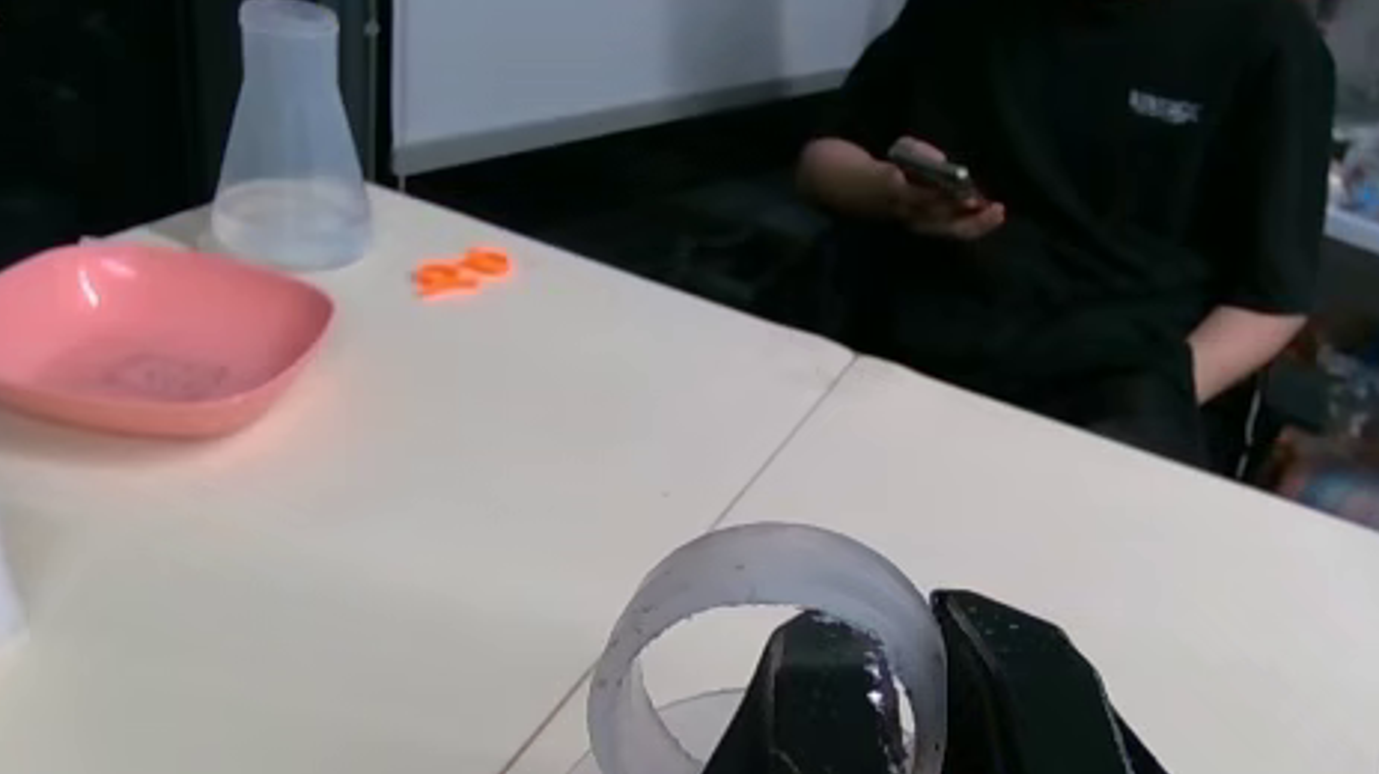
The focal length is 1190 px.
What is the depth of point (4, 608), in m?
0.39
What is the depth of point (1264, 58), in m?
1.09
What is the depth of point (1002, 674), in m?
0.08
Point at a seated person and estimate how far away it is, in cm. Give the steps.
Position in the image: (1109, 120)
Endpoints: (881, 31), (1326, 186)
Apparent span = √((1326 - 881)² + (186 - 31)²) = 471 px
Real span ≈ 48.1 cm
Depth = focal length · real span / apparent span = 1190 · 48.1 / 471 = 121.5 cm
